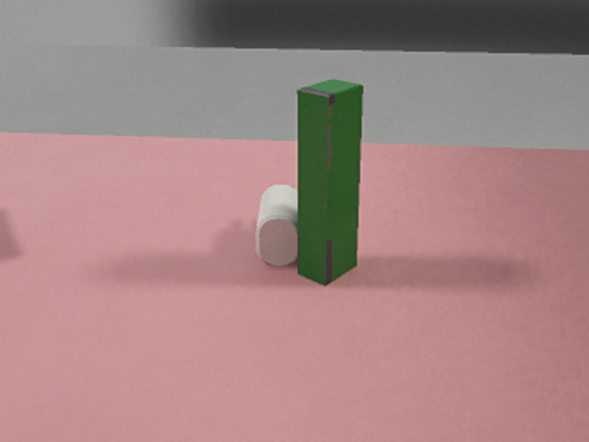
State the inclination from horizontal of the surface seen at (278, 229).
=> around 90°
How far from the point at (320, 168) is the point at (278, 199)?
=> around 5.7 centimetres
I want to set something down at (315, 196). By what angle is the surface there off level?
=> around 90°
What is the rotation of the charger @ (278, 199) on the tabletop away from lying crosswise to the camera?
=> around 89°
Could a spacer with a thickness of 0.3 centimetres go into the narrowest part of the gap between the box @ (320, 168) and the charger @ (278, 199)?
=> yep
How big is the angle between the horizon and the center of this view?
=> around 26°
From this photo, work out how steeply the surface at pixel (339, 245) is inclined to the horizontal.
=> around 90°
